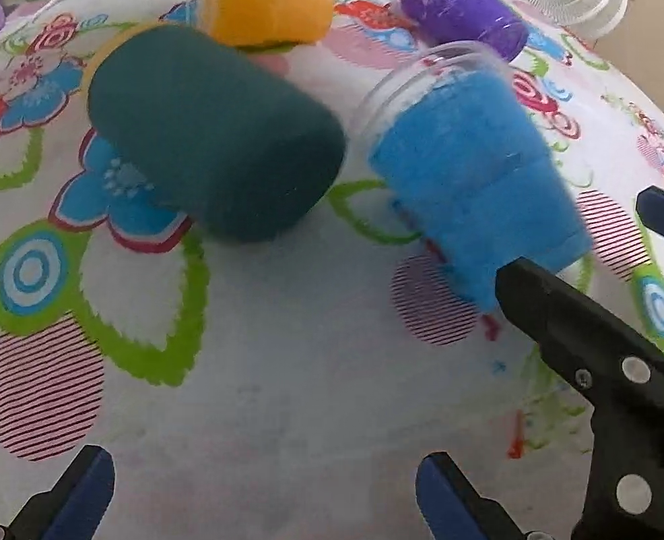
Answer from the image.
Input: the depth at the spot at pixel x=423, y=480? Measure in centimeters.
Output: 11 cm
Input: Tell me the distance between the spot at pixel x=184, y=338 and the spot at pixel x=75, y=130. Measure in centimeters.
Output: 15 cm
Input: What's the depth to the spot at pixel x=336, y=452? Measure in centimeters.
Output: 13 cm
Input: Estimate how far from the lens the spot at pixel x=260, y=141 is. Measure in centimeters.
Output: 13 cm
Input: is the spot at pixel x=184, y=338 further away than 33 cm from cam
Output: no
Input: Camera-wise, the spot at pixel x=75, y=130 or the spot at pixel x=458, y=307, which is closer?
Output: the spot at pixel x=458, y=307
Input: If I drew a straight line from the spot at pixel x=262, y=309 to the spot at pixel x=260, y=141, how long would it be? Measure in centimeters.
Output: 6 cm
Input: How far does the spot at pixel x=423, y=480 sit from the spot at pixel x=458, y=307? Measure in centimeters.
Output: 7 cm
